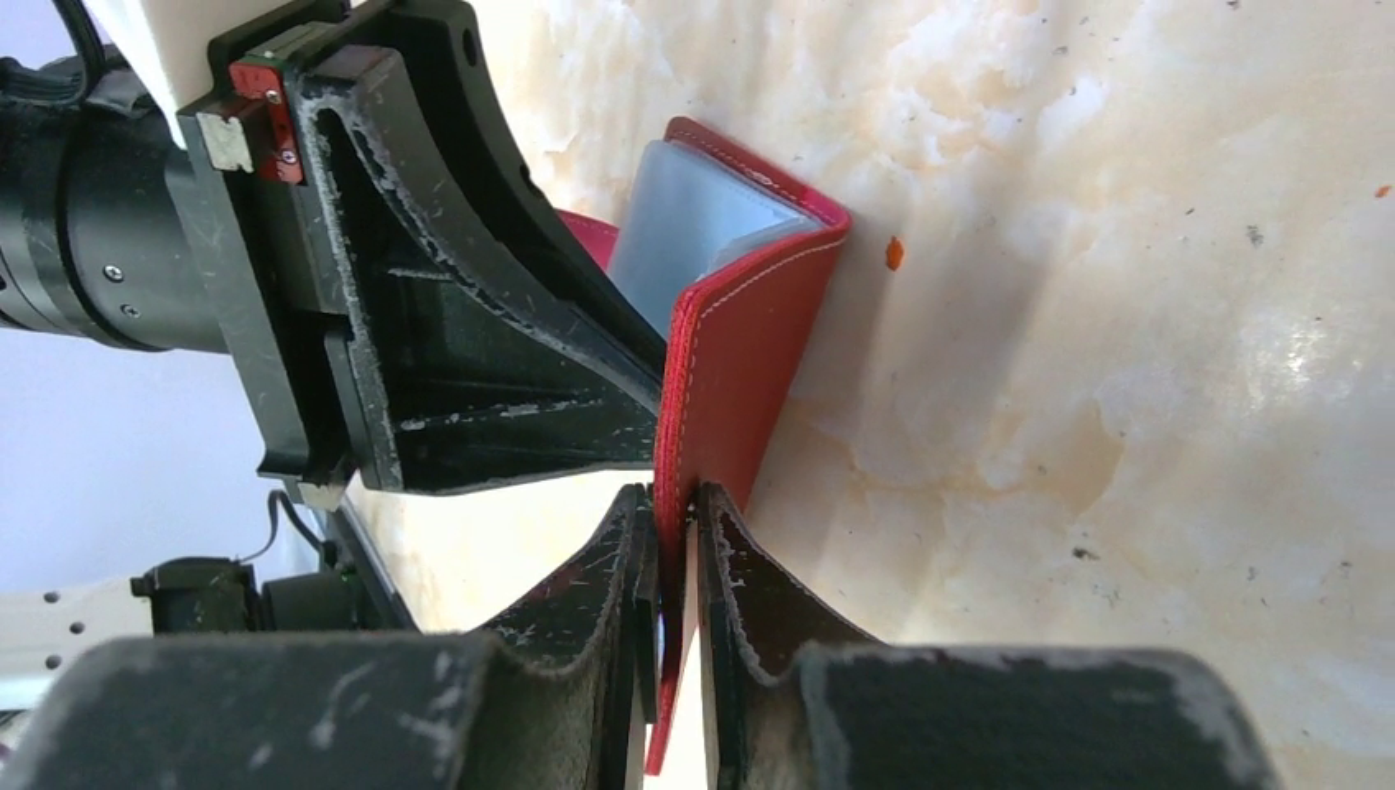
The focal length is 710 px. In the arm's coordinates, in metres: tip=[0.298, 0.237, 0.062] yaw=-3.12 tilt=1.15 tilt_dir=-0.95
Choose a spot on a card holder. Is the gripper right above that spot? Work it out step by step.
Card holder: pixel (757, 275)
Going straight down, the gripper lands at: (833, 479)
Gap right in the image ≈ 0.019 m, ignoring height (the point only appears left of the landing spot because of the viewpoint)
Gap up in the image ≈ 0.044 m
Image right, in the arm's axes = (cos(yaw), sin(yaw)) = (cos(-3.12), sin(-3.12)) = (-1.000, -0.022)
Image up, in the arm's axes = (-sin(yaw), cos(yaw)) = (0.022, -1.000)
Move = gap right · image right + gap up · image up = 0.019 · (-1.000, -0.022) + 0.044 · (0.022, -1.000) = (-0.018, -0.044) m
New position = tip + move = (0.298, 0.237) + (-0.018, -0.044) = (0.280, 0.193) m
Distance to move = √((-0.018)² + (-0.044)²) = 0.048 m
Lined up (within 0.02 m)? 0.048 ≥ 0.02, so no
